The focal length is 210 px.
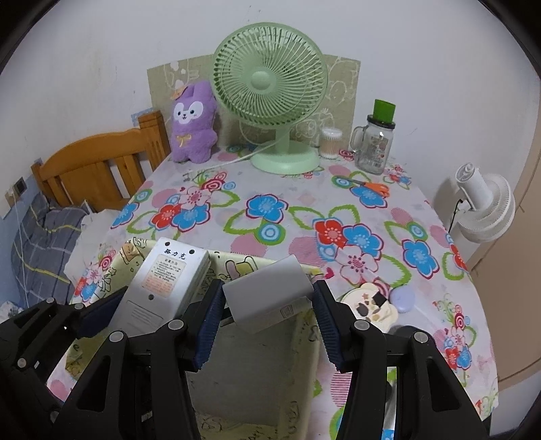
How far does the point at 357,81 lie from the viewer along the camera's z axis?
1.372 feet

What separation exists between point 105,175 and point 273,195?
2.295 ft

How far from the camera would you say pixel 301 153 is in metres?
0.483

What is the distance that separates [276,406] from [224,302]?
14.1 cm

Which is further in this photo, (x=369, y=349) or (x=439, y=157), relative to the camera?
(x=439, y=157)

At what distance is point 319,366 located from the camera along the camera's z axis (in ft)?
0.613

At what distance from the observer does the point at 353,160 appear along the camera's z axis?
0.516 m

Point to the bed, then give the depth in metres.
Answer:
(98,169), 0.584 metres

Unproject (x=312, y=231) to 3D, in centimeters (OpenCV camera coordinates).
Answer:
(7.0, -0.1, 32.7)

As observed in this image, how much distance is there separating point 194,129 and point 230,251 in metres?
0.344

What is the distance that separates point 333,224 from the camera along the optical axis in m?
0.339

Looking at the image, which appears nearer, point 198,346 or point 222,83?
point 198,346

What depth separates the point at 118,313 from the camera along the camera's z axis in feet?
0.343

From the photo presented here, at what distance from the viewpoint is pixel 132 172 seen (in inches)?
23.90

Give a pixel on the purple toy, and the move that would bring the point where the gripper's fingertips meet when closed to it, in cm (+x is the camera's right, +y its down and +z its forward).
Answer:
(193,122), offset (-18.8, -30.7, 31.0)

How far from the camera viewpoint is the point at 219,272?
0.186m

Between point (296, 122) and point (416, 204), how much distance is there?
0.320 metres

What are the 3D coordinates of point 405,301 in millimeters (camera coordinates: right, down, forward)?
(183, 93, 224)

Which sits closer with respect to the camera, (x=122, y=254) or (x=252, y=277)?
(x=252, y=277)
